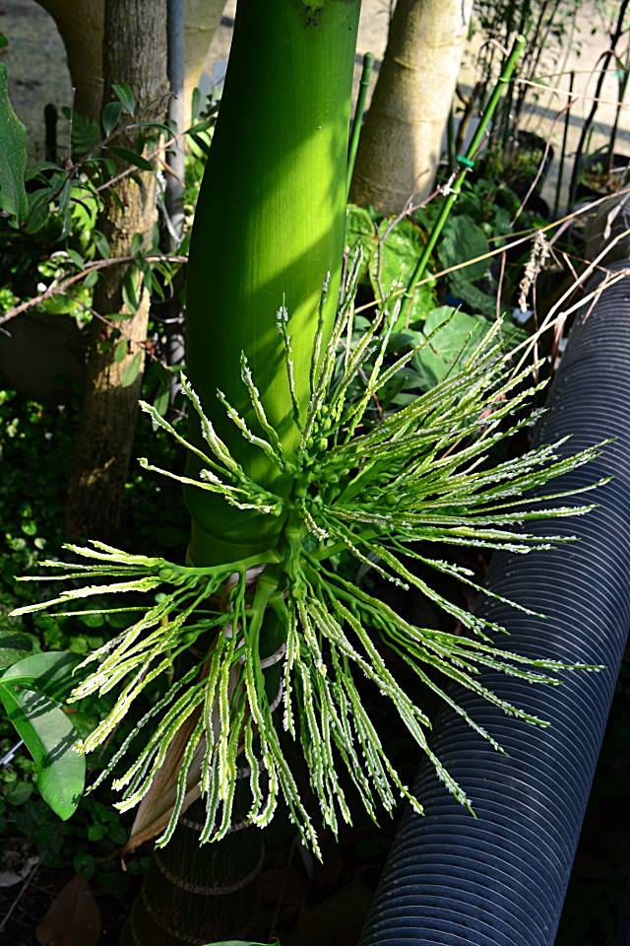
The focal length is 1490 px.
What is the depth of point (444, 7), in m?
2.371
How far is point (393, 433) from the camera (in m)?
1.328
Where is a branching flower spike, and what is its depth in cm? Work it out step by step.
Pixel: (311, 604)
Endpoints: (122, 809), (504, 356)
Span in the image = √((504 - 122)² + (809 - 356)²) = 593 px
Actual span ≈ 52.8 cm
Distance from the camera = focal length · actual span / span in the image = 1490 · 52.8 / 593 = 132.7 cm
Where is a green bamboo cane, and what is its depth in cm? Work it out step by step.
Pixel: (464, 171)
Endpoints: (401, 317), (521, 35)
Span in the image = √((521 - 401)² + (317 - 35)²) = 306 px
Actual span ≈ 37.7 cm
Distance from the camera = focal length · actual span / span in the image = 1490 · 37.7 / 306 = 183.6 cm
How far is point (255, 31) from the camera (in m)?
1.192
